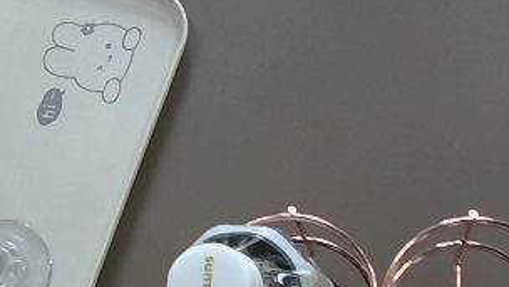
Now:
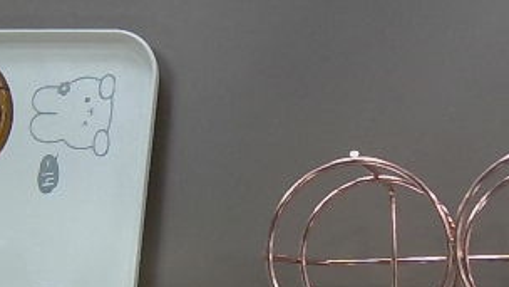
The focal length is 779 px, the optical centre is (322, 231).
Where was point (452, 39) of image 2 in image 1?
[472, 83]
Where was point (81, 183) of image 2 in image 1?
[80, 124]
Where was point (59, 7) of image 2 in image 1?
out of view
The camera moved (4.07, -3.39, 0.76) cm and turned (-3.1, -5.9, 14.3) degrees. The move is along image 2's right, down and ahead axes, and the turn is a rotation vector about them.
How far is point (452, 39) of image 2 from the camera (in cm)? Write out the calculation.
In image 1: (472, 83)
Lens distortion: small
Corrected for the turn = (472, 83) rotated by (3.1, 5.9, -14.3) degrees = (510, -9)
Parallax in x = 510 - 452 = 58 px
Pixels from centre = 510 - 322 = 188 px
Depth = (focal length × move right - pixels from centre × move ahead) / parallax = (779 × 4.07 - 188 × 0.76) / 58 = (3170.53 - 142.88) / 58 = 3027.65 / 58 = 52.2 cm
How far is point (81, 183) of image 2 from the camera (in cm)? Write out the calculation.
In image 1: (80, 124)
Lens distortion: small
Corrected for the turn = (80, 124) rotated by (3.1, 5.9, -14.3) degrees = (140, 137)
Parallax in x = 140 - 81 = 59 px
Pixels from centre = 140 - 322 = -182 px
Depth = (focal length × move right - pixels from centre × move ahead) / parallax = (779 × 4.07 - (-182) × 0.76) / 59 = (3170.53 - (-138.32)) / 59 = 3308.85 / 59 = 56.1 cm
